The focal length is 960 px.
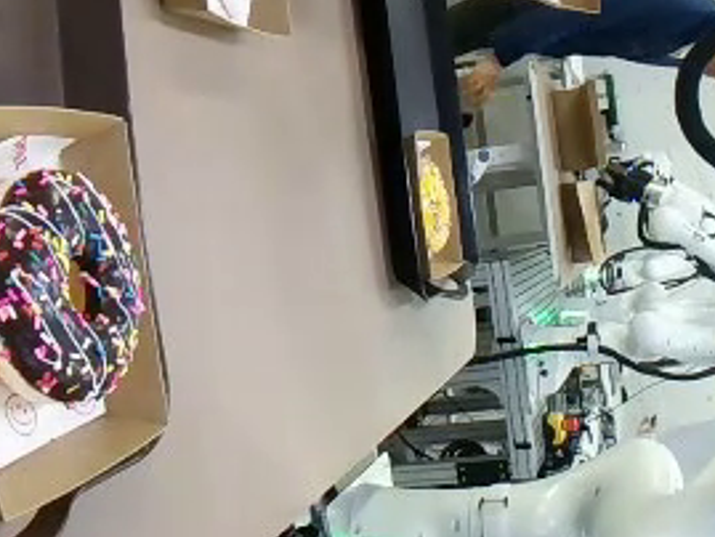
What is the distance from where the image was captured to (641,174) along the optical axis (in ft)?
9.093

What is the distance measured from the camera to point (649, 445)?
1.091 metres

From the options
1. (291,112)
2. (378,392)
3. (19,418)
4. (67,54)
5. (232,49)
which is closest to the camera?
(19,418)

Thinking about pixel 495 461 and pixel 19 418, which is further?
pixel 495 461

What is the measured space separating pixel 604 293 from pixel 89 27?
262.8cm

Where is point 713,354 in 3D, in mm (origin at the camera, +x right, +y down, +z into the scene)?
(1012, 239, 2608)

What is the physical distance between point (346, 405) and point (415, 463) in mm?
1958

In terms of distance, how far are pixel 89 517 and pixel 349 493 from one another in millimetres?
722

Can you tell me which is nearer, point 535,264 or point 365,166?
point 365,166

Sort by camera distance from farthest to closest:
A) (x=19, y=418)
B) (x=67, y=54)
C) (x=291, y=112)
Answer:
(x=291, y=112) > (x=67, y=54) > (x=19, y=418)

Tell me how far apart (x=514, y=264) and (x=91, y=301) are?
2.361 metres

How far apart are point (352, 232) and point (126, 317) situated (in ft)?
1.529

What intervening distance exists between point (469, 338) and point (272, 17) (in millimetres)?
682

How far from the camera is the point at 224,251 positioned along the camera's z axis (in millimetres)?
606

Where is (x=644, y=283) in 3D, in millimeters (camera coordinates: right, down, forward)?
(849, 37, 2773)

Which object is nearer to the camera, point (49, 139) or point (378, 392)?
point (49, 139)

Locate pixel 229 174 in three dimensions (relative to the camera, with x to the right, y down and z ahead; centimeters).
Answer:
(-8.4, -6.2, 62.8)

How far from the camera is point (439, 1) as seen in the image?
46.27 inches

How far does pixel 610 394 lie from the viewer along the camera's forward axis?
122.67 inches

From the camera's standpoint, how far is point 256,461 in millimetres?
605

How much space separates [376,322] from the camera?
0.889m

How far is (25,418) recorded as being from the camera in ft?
1.203

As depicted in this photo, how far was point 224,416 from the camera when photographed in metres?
0.573
